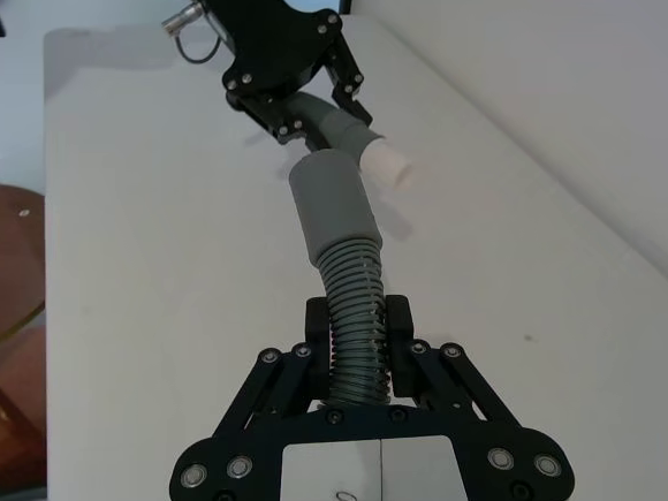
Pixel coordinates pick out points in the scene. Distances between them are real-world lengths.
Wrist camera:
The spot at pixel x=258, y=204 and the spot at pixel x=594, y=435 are 31.7 centimeters apart.
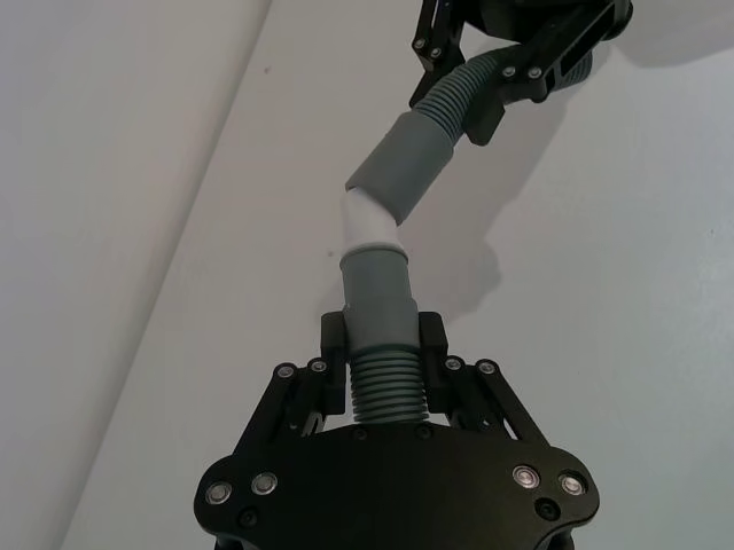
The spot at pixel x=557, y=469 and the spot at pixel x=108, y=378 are 35.7 centimeters apart.
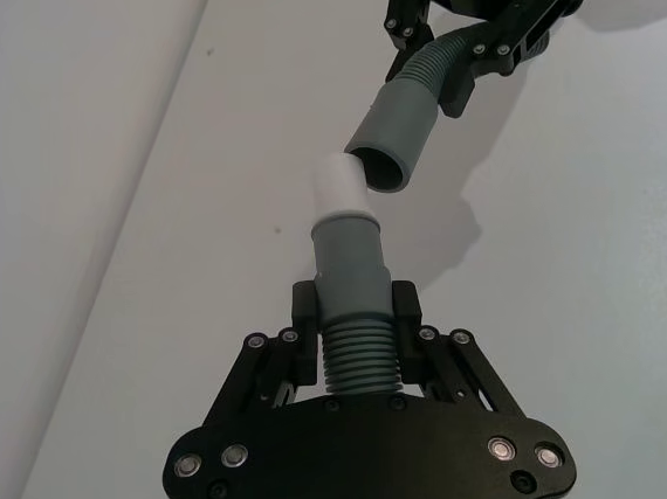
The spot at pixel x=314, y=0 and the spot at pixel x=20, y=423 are 42.0 centimeters apart.
